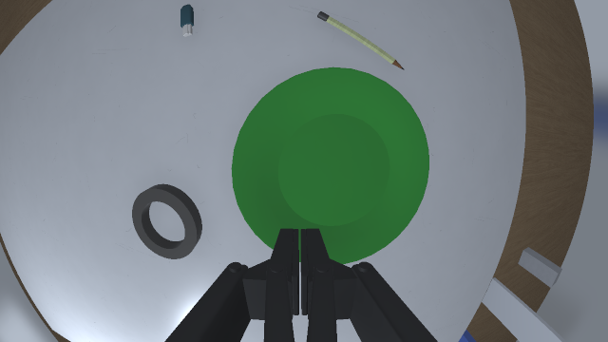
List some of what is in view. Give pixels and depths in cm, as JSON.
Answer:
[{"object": "plug", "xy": [187, 19], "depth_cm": 22.1}, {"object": "pencil", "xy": [358, 38], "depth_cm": 25.1}, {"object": "plate", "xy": [332, 161], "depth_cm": 28.9}]

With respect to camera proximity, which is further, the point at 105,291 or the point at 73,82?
the point at 105,291

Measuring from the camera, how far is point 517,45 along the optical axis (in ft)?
0.891

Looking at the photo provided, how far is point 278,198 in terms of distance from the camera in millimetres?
291

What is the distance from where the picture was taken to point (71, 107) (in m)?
0.231

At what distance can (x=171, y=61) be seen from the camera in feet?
0.797

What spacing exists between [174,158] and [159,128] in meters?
0.048

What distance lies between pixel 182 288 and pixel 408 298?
43.7cm

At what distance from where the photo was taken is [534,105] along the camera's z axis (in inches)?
38.96

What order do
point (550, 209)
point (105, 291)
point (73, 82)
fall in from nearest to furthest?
point (73, 82) < point (105, 291) < point (550, 209)

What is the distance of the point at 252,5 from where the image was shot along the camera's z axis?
0.237 m

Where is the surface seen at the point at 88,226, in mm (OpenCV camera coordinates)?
(-419, 108, 280)

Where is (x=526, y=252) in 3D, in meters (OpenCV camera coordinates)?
(2.109, 0.769, 1.247)

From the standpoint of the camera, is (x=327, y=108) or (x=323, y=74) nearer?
(x=323, y=74)

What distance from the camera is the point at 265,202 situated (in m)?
0.285

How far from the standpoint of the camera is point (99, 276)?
305mm

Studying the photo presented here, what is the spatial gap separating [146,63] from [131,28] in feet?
0.261

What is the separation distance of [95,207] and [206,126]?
0.279 metres
